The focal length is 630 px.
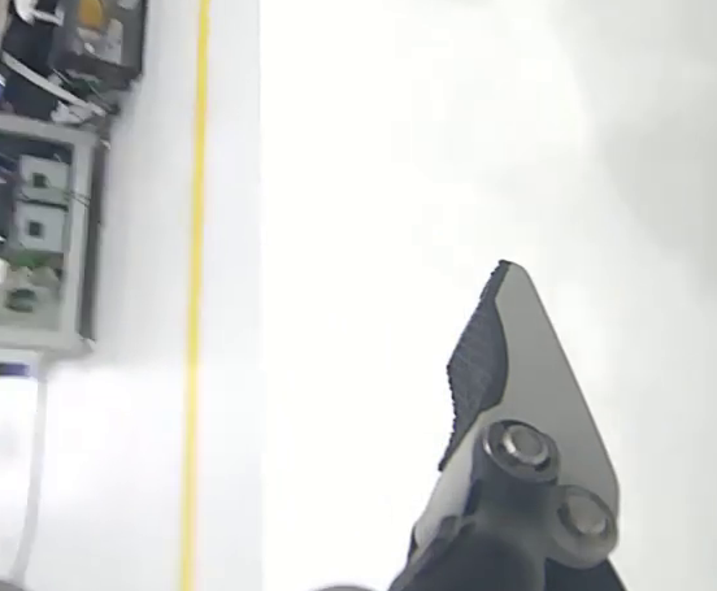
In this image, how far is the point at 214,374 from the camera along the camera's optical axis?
2.003 meters

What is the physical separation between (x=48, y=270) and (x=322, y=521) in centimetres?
284.4

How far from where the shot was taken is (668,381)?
32.3cm

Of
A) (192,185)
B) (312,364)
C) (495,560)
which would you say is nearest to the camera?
(495,560)

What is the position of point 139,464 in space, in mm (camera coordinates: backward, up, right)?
(-2380, -676, -834)

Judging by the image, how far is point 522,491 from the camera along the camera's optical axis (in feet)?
0.304

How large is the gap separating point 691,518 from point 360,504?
0.215 meters

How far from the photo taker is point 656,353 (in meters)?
0.329

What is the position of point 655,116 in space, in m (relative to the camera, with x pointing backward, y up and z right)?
(-0.332, 0.085, 0.137)

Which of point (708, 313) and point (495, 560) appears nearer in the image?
point (495, 560)

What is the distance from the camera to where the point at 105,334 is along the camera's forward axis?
9.319ft

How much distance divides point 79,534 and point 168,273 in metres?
1.463

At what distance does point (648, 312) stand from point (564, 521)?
258mm

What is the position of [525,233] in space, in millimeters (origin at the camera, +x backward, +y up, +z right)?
(-385, 36, 90)

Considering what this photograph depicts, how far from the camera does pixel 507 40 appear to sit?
399 millimetres

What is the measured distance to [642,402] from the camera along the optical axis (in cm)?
33.1

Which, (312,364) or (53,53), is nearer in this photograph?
(312,364)

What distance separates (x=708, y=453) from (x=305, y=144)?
1.201ft

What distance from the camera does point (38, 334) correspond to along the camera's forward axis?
9.218 ft

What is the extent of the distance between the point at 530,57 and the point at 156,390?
7.165 feet

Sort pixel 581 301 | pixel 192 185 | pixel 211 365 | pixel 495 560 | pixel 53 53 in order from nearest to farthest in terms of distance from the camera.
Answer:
1. pixel 495 560
2. pixel 581 301
3. pixel 211 365
4. pixel 192 185
5. pixel 53 53

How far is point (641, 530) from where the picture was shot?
1.078ft

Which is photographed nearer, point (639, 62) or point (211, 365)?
point (639, 62)
